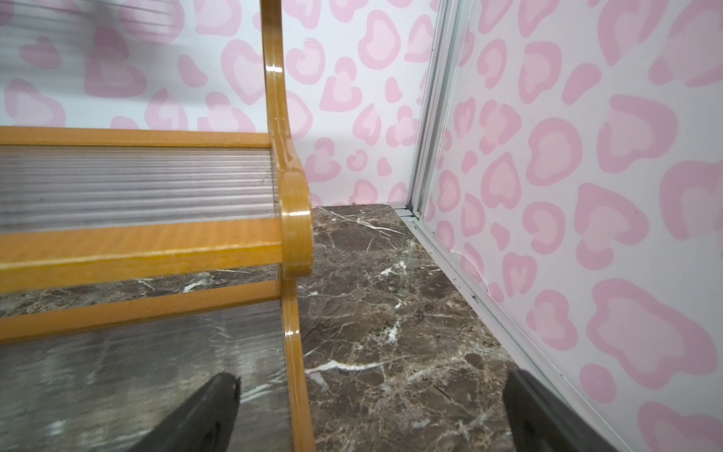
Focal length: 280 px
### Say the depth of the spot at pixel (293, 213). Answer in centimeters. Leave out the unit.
10.2

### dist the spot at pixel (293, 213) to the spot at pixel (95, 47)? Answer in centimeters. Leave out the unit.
44.3

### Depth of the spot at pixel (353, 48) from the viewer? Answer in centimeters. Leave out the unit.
43.9

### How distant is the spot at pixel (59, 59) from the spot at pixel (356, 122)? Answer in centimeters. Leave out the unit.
38.6

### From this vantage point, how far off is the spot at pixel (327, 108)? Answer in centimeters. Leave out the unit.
46.9

